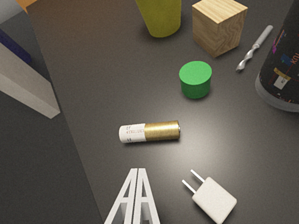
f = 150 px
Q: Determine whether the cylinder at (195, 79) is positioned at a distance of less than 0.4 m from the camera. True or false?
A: True
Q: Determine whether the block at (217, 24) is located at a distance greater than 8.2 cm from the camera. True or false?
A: True
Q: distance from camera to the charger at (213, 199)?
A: 12.5 cm
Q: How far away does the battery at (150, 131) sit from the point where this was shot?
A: 17.4 cm
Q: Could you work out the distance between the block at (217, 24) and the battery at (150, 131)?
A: 15.1 cm
